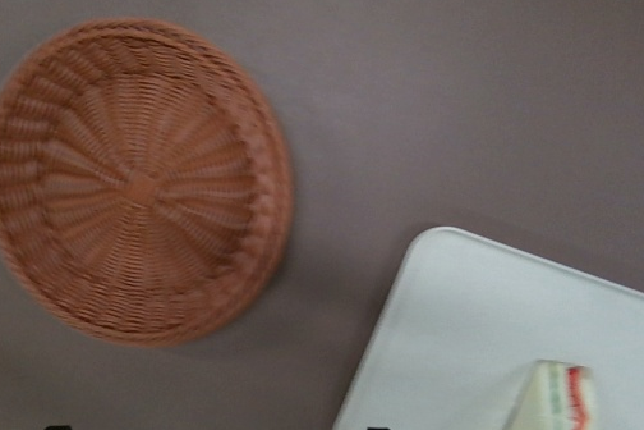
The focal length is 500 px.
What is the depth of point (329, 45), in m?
0.450
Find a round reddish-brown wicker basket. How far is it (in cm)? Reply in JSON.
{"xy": [136, 173], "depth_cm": 48.2}
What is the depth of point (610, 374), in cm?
48.4
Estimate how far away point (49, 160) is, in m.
0.491
